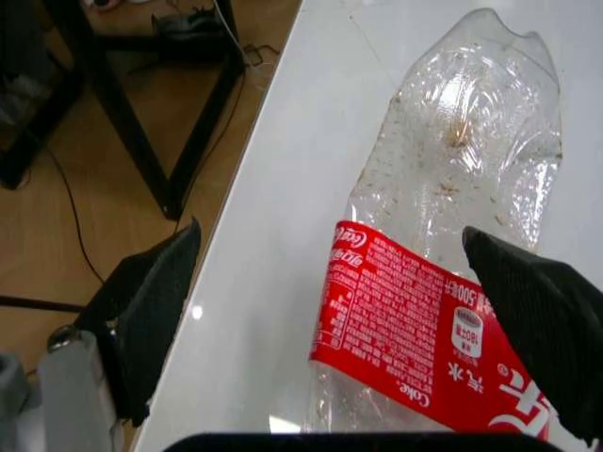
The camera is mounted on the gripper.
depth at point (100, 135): 1493 mm
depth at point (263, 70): 1572 mm
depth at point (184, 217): 1187 mm
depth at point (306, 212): 177 mm
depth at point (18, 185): 1384 mm
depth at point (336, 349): 100 mm
